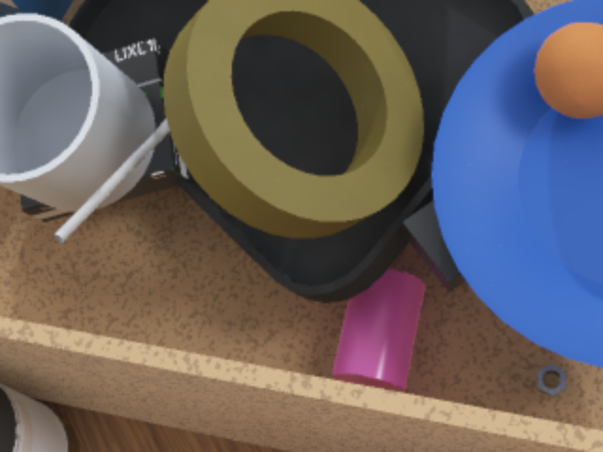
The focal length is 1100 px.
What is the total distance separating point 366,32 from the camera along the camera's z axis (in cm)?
48.7

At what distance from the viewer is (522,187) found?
46.2 centimetres

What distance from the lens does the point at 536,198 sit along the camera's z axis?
0.46m

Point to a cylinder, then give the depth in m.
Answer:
[381, 332], 0.512 m

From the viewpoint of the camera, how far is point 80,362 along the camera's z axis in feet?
1.37

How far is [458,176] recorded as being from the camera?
0.46 meters
